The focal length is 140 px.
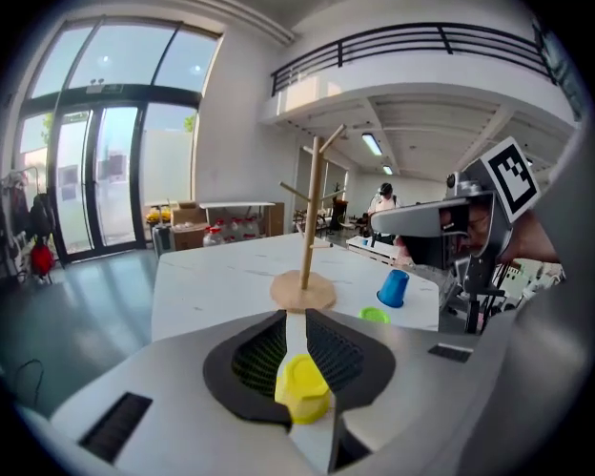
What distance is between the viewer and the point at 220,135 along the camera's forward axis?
1968mm

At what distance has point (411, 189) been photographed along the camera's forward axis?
4.45m

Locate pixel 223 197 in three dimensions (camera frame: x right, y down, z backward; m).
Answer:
(-1.330, -0.722, -2.364)

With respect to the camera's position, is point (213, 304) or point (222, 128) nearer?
point (213, 304)

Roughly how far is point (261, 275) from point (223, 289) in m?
0.11

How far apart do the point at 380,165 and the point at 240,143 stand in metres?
4.86

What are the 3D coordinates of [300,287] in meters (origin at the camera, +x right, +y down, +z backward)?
(0.008, 0.119, -0.334)

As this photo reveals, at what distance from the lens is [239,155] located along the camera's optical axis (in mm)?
2328

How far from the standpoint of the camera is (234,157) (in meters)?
2.27

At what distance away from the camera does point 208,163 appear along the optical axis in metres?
2.00

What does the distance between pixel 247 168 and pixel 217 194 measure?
0.76m

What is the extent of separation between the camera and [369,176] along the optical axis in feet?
17.22

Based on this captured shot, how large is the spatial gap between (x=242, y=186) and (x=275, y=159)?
0.99 m

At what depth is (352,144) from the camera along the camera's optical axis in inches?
140.37

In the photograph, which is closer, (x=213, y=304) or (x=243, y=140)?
(x=213, y=304)

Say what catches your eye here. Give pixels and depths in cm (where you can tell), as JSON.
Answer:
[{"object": "mug tree", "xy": [308, 234], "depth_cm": 29.2}, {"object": "yellow cup", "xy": [302, 386]}]

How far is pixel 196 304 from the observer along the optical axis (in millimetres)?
248

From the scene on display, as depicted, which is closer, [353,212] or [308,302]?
[308,302]
